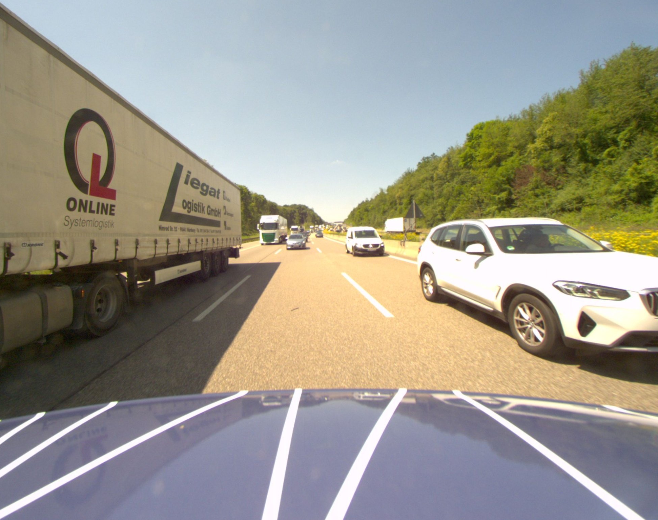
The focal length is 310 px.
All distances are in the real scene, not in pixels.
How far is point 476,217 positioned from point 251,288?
2499 inches

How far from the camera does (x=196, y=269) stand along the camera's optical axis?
9020 mm

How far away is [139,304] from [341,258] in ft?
40.8

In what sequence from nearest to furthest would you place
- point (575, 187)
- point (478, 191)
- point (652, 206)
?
point (652, 206) < point (575, 187) < point (478, 191)

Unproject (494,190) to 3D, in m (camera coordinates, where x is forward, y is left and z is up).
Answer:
(58.10, -29.23, 12.77)

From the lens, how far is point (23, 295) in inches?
156

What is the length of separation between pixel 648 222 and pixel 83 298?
1504 inches

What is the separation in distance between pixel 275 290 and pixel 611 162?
54.1 m

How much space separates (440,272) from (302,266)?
9.54 meters

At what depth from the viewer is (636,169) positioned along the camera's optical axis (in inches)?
1333

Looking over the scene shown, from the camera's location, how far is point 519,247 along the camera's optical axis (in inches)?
250

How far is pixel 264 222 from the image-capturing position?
39.5m

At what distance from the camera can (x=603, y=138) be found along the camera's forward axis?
49756 millimetres

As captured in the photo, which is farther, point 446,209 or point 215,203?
point 446,209

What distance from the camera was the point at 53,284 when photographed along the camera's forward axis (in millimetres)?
4804

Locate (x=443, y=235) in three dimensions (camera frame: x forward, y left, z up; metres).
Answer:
(6.48, -2.24, 0.51)

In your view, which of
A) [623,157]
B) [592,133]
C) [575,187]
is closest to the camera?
[623,157]

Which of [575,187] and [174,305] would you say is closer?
[174,305]

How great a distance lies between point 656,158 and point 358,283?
42602mm

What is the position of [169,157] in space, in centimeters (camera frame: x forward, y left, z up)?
(693, 390, 247)

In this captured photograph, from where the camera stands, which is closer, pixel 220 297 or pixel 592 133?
pixel 220 297

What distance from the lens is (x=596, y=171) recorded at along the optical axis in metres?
47.4

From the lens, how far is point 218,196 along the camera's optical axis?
11.1 m
